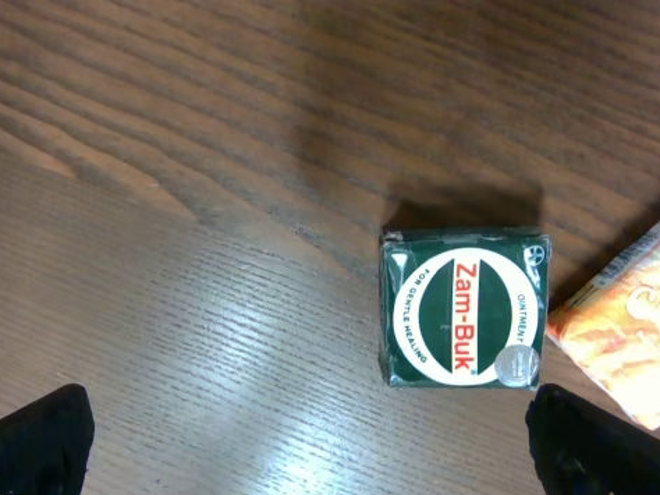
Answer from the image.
[request] Distance from the orange packet at column 650, row 328 to the teal packet at column 461, row 273? Answer in a sentence.
[reply] The orange packet at column 650, row 328 lies at a distance from the teal packet at column 461, row 273 of about 7.2 cm.
[request] Could a parallel gripper set to 4 cm close around the teal packet at column 461, row 273?
[reply] no
[request] depth of the teal packet at column 461, row 273
Answer in a sentence.
[reply] The camera sees the teal packet at column 461, row 273 at a depth of 17.3 cm.
